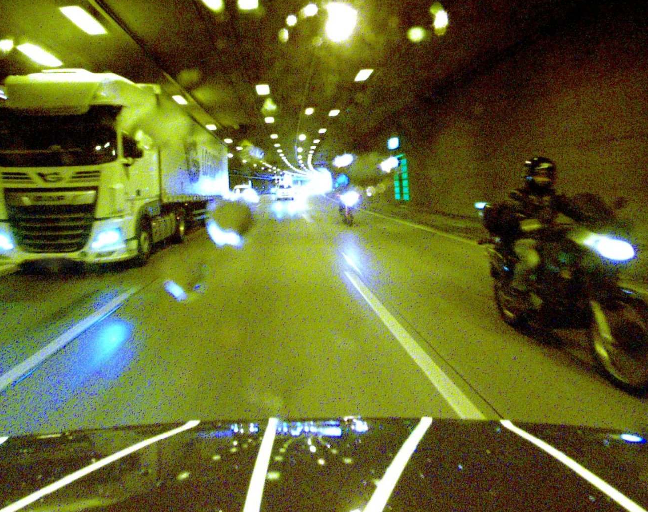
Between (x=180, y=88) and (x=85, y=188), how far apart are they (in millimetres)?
7623

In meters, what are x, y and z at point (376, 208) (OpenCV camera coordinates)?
(2.89, -2.84, 26.89)

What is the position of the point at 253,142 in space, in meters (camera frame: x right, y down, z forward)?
(-5.61, -8.66, 33.60)

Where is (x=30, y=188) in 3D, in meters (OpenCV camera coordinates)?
(-5.22, -1.15, 7.37)

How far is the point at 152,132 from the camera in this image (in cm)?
952

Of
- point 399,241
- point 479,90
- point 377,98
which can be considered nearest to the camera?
point 399,241

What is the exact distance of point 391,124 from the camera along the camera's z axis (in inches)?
970

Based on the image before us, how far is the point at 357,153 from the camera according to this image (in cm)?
3925

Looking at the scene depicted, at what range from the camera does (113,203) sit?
7.57m

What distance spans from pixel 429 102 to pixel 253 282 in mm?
13244

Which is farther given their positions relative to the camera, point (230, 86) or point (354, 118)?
point (354, 118)

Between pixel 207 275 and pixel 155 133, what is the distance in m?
3.65

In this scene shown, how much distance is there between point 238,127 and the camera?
2354 centimetres

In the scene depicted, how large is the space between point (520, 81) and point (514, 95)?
436mm

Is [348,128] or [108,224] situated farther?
[348,128]

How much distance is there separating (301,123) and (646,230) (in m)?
18.0

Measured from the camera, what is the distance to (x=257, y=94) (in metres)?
14.9

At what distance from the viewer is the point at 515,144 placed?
40.9 feet

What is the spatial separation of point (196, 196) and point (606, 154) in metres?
11.0

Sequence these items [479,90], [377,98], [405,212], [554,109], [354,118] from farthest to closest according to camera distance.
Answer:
[354,118] → [405,212] → [377,98] → [479,90] → [554,109]

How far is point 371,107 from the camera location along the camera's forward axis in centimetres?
2143

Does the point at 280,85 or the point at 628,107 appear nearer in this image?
the point at 628,107

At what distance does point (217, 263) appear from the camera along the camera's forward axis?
995 centimetres
